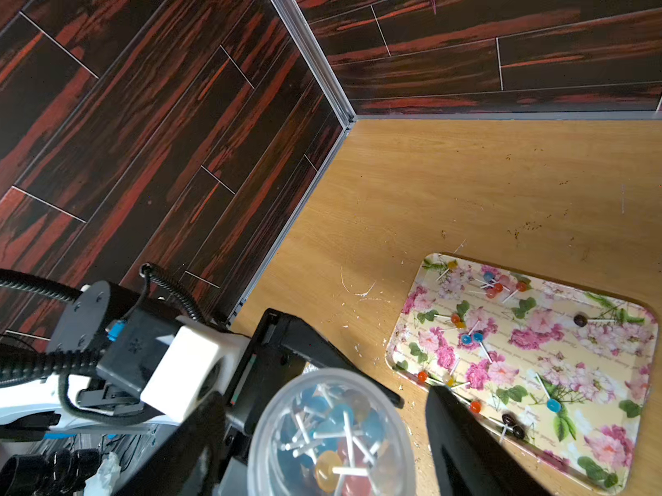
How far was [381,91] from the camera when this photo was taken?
754mm

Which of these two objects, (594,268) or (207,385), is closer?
(207,385)

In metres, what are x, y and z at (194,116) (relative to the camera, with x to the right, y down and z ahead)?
(-0.310, -0.278, 0.615)

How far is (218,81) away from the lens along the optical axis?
2.062ft

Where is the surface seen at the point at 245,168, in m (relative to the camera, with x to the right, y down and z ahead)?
(-0.230, -0.201, 0.739)

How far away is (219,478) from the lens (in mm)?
160

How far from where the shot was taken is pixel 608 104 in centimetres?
49.3

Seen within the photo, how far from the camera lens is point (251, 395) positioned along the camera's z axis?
16.9 cm

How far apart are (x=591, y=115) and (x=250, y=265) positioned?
82.0 cm

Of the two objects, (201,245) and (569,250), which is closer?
(569,250)

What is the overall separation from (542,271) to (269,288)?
57.3cm

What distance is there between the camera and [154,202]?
60.6 centimetres

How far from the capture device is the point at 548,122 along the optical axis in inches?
21.24

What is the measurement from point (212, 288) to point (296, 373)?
0.653m

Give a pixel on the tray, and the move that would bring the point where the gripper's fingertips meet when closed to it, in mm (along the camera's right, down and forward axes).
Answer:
(588, 356), offset (332, 80, 274)

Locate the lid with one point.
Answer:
[331, 434]

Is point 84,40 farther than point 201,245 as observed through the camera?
No

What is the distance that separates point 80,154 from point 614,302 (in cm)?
87.4

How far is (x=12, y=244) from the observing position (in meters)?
0.467
